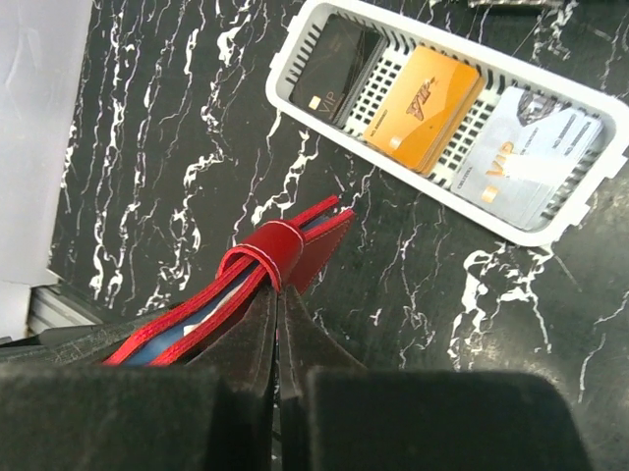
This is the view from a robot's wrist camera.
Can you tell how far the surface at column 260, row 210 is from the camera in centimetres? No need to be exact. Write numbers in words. Forty-five centimetres
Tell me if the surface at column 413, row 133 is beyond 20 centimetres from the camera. Yes
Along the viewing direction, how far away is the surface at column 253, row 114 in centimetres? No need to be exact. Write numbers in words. Forty-five centimetres
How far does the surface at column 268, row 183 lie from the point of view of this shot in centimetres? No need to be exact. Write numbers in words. Forty-four centimetres
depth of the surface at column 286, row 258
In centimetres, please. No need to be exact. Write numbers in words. Fourteen centimetres
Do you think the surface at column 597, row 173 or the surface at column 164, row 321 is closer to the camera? The surface at column 164, row 321
